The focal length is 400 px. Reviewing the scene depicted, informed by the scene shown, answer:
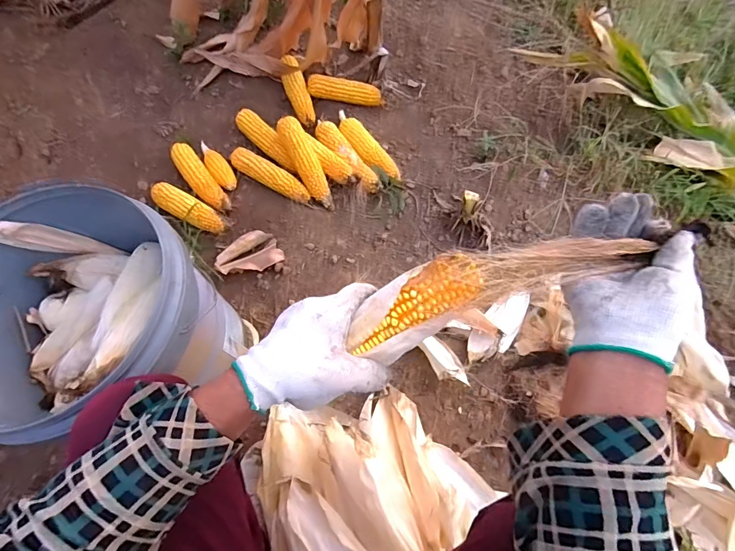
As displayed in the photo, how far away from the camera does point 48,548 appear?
0.269 metres

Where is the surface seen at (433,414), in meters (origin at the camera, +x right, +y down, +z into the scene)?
(0.123, 0.261, 0.746)

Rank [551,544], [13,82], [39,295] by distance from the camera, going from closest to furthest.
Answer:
[551,544] → [39,295] → [13,82]

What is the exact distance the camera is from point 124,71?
1.195m

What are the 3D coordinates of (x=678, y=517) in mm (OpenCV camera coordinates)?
(473, 369, 607)

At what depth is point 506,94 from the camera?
1.192m

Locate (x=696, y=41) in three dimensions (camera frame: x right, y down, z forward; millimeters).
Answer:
(1031, -735, 1250)

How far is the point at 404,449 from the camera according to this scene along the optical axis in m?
0.632

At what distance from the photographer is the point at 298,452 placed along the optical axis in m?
0.648

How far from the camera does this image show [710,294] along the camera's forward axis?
995mm

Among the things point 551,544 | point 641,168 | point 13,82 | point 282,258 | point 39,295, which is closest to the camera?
point 551,544

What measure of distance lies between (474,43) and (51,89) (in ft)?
4.210

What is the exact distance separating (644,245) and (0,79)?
65.44 inches

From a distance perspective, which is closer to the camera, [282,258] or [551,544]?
[551,544]

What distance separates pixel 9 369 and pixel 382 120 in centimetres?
97.4

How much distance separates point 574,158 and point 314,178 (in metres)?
0.713

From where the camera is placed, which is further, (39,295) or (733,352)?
(733,352)

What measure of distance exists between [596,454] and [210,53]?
132.7 centimetres

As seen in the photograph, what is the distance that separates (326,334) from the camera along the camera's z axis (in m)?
0.328

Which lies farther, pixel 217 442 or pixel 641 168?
pixel 641 168

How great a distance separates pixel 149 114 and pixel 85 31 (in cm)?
46.1

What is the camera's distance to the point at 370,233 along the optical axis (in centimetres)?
93.5

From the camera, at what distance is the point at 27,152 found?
1.045 meters
